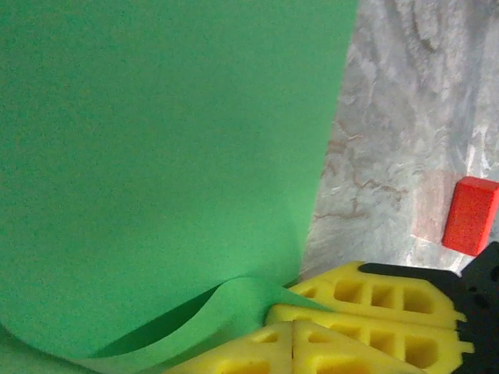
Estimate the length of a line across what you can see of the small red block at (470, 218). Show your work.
True size ≈ 6.5 cm
Edge pixels: (461, 252), (481, 178)
Apparent size = √((481 − 461)² + (252 − 178)²) = 77 px
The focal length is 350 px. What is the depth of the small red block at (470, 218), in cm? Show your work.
Depth = focal length × true size ÷ apparent size = 350 × 6.5 ÷ 77 = 29.5 cm
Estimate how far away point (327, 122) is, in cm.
12.5
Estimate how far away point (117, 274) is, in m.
0.08
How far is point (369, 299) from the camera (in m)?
0.12
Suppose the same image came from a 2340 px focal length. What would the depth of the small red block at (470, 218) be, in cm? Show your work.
Depth = focal length × true size ÷ apparent size = 2340 × 6.5 ÷ 77 = 197.5 cm
